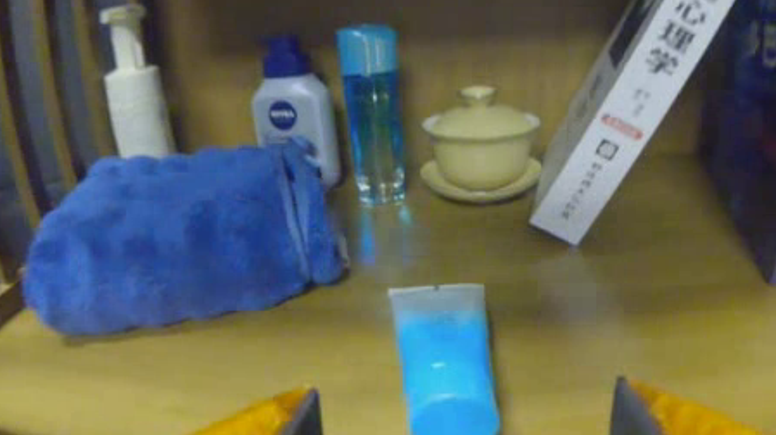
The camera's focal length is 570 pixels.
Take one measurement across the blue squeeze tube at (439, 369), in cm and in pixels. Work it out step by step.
Actual size ≈ 3.1 cm
Opposite edges: (402, 375), (491, 362)
Size in the image = √((491 - 402)² + (375 - 362)²) = 90 px
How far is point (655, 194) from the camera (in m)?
0.401
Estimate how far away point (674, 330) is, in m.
0.242
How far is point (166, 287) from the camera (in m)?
0.233
